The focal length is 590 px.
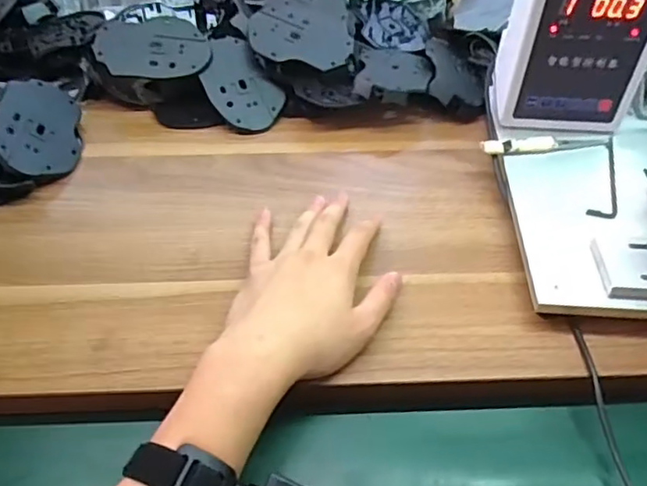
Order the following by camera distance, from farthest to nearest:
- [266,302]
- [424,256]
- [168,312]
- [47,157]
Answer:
[47,157]
[424,256]
[168,312]
[266,302]

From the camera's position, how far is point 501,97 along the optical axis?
21.54 inches

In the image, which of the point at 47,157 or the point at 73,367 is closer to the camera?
the point at 73,367

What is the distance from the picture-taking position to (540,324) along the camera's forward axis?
42.2 centimetres

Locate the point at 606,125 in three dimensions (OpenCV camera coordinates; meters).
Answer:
(0.254, -0.106, 0.537)

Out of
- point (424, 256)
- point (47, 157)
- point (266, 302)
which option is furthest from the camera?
point (47, 157)

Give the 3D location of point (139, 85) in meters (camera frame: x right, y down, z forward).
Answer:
(-0.186, -0.159, 0.592)

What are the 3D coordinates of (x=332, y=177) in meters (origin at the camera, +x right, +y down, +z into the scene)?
(0.008, -0.059, 0.532)

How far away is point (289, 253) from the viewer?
1.409 feet

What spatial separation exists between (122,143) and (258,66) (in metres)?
0.16

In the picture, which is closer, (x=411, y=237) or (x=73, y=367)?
(x=73, y=367)

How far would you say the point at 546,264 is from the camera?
16.88 inches

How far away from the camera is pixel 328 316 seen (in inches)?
14.75

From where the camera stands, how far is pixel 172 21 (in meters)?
0.61

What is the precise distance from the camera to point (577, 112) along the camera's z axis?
531mm

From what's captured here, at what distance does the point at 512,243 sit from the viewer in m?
0.47

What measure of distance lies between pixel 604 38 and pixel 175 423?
0.44 m

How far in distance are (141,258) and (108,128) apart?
187mm

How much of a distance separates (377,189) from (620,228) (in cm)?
19.5

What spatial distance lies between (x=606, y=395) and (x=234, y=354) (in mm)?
242

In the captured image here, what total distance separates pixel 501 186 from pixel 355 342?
21.1 cm

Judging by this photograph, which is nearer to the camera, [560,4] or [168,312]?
[168,312]

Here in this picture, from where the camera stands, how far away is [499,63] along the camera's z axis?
56.1 cm
